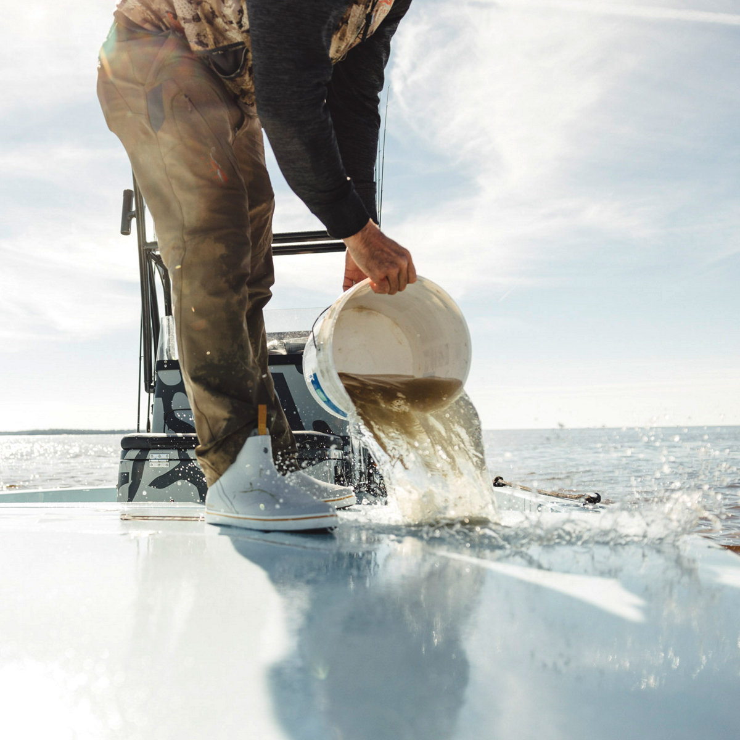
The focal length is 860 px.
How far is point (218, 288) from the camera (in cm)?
157.8
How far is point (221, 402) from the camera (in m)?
1.573
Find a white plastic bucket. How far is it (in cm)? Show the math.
Location: (385, 340)
Opposite edges: (303, 362), (465, 320)
Apparent span = sqrt((465 - 303)^2 + (362 - 320)^2) = 167 px
Actual span ≈ 38.0 cm
Depth = focal length * actual span / apparent span = 860 * 38.0 / 167 = 195.7 cm
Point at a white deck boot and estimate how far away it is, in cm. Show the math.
Location: (265, 495)
Opposite edges: (217, 480), (337, 520)
Apparent span = sqrt((337 - 217)^2 + (520 - 480)^2) = 126 px
Actual span ≈ 22.7 cm
Depth = focal length * actual span / apparent span = 860 * 22.7 / 126 = 154.9 cm
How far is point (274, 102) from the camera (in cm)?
150.5
